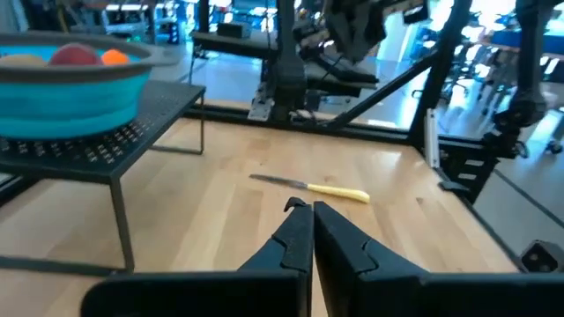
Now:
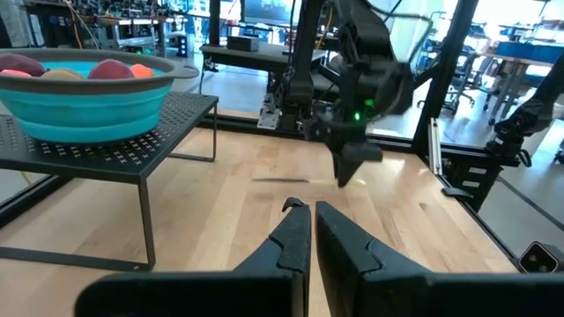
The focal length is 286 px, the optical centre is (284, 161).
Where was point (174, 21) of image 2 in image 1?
[164, 7]
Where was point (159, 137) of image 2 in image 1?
[136, 131]
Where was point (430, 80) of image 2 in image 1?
[428, 70]
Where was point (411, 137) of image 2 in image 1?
[407, 129]
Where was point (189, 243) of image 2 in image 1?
[173, 244]
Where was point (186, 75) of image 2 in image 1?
[165, 61]
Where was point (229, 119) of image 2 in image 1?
[218, 109]
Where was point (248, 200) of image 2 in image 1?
[236, 197]
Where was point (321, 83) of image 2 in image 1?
[315, 71]
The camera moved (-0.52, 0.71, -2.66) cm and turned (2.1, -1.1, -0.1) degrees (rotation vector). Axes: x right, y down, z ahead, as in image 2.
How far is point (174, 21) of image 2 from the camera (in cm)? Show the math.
Match in image 1: (164, 7)
Lens distortion: small
With the camera's turn undone = (164, 7) rotated by (-2.1, 1.1, 0.1) degrees = (173, 21)
Shift in x = 173 - 174 = -1 px, too small to triangulate
Depth by eye ~ 456.3 cm
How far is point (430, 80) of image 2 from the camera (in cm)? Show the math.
Match in image 1: (428, 70)
Lens distortion: small
With the camera's turn undone = (428, 70) rotated by (-2.1, 1.1, 0.1) degrees = (433, 81)
Shift in x = 433 - 430 = 3 px, too small to triangulate
Depth by eye ~ 73.1 cm
